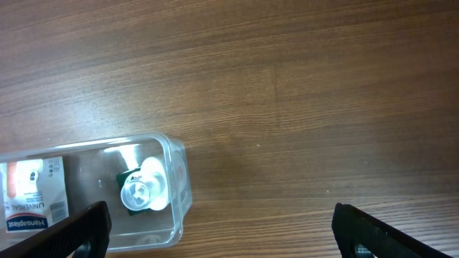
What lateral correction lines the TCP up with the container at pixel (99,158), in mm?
I'd say 209 millimetres to the left.
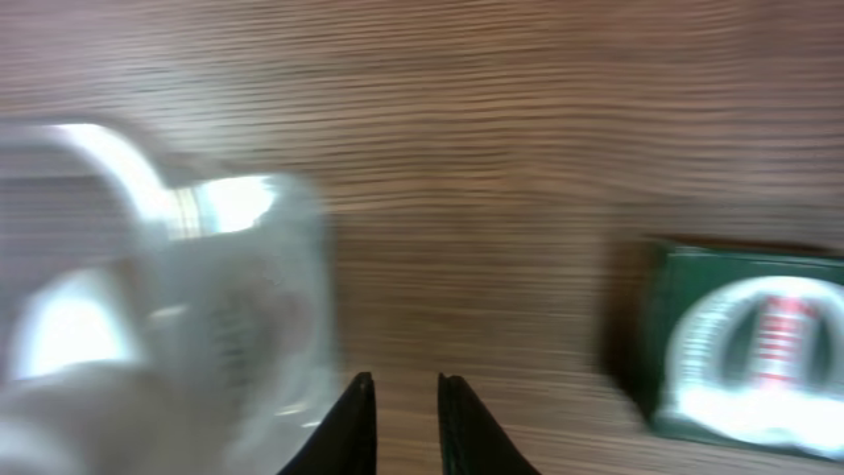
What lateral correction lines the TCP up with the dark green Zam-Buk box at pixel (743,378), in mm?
I'd say 101 millimetres to the right.
